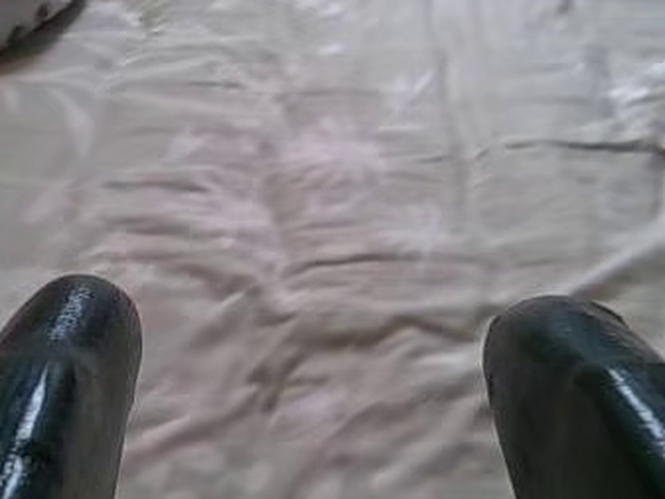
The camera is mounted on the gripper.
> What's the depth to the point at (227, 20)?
76 cm.
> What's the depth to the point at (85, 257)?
50 cm.
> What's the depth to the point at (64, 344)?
8 cm.
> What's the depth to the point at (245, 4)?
79 cm.
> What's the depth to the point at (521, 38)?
75 cm.
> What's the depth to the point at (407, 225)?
54 cm.
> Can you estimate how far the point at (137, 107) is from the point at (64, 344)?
59 cm.
